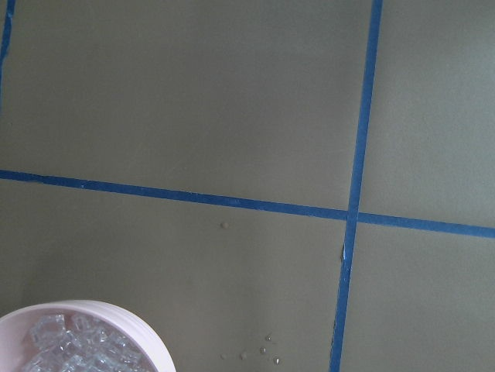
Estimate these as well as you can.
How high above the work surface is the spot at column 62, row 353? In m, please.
about 0.046 metres
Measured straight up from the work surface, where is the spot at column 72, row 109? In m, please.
about 0.000 metres
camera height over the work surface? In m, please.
about 0.372 metres
